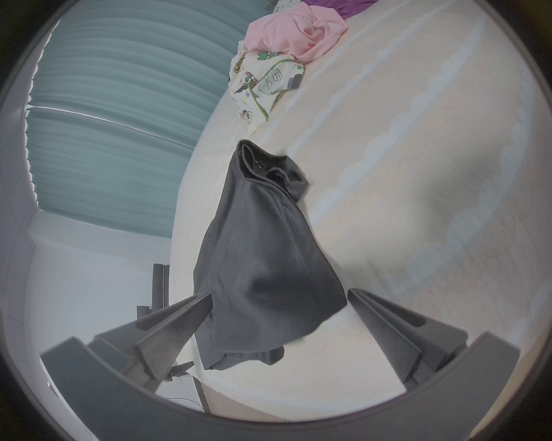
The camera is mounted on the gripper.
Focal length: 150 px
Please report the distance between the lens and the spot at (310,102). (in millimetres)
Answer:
Around 150 mm.
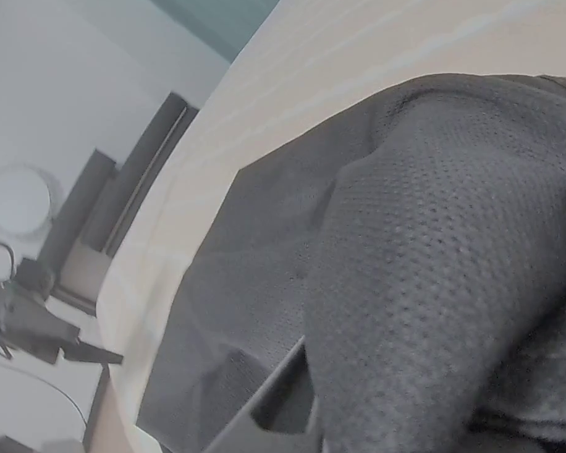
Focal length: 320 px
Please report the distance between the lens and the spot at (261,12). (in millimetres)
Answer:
Around 1785 mm.
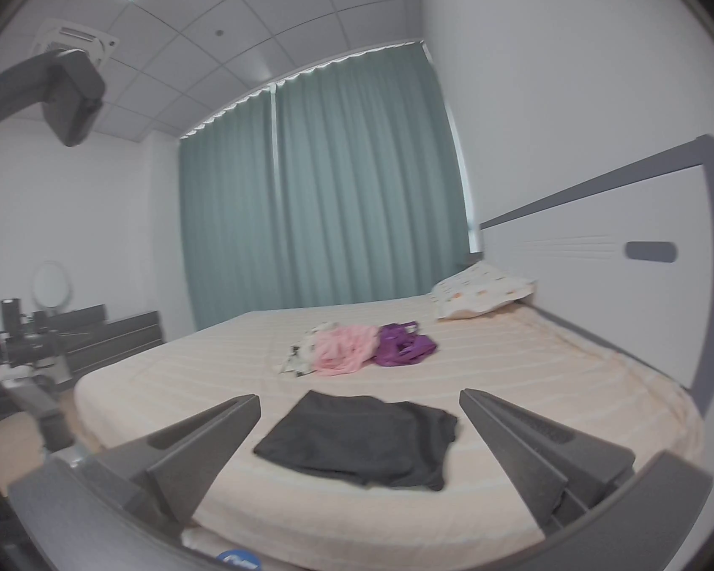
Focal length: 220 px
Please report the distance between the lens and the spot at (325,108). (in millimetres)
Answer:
Around 1802 mm.
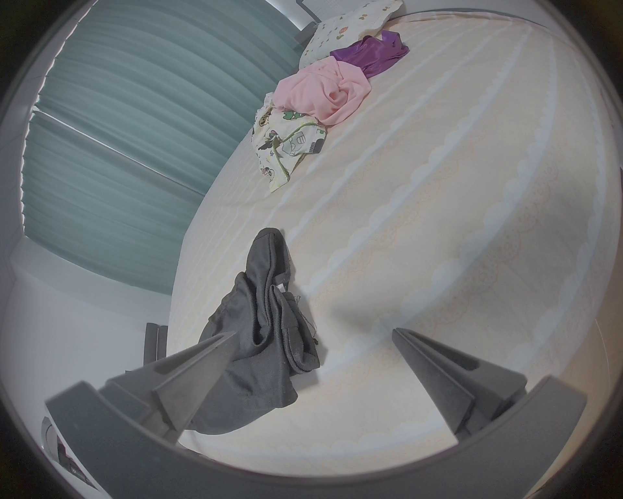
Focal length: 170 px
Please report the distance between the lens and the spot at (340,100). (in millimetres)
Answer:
Around 228 mm.
